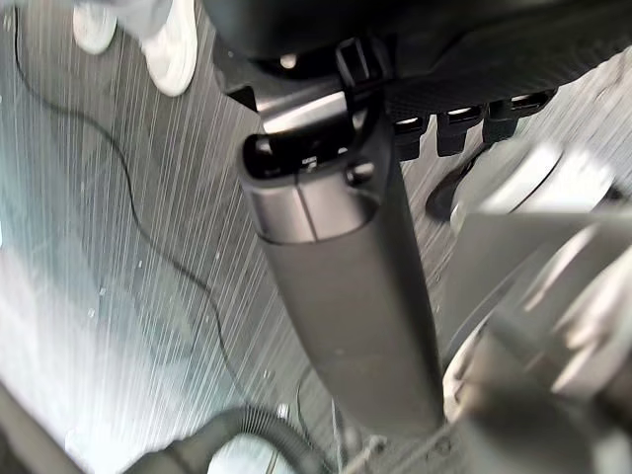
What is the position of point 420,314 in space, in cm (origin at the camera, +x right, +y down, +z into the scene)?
(2.2, 1.6, 6.6)

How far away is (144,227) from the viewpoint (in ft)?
2.806

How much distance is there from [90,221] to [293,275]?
43.35 inches

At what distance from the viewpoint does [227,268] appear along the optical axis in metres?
0.818

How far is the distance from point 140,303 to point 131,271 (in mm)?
109

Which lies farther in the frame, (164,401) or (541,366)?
(164,401)

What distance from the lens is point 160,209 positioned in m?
0.825

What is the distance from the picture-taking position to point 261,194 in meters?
0.052

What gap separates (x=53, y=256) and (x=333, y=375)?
4.193 ft

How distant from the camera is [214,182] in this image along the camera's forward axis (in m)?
0.756

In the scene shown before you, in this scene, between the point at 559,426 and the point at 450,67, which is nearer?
the point at 450,67

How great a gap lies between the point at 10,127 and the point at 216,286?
0.817 meters

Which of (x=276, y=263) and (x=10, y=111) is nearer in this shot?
(x=276, y=263)

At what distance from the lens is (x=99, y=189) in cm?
86.3

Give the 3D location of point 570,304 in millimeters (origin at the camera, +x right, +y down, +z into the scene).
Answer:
(145, 37, 174)

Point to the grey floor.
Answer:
(100, 247)

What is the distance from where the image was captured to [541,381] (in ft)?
0.538

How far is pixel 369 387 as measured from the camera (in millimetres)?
73
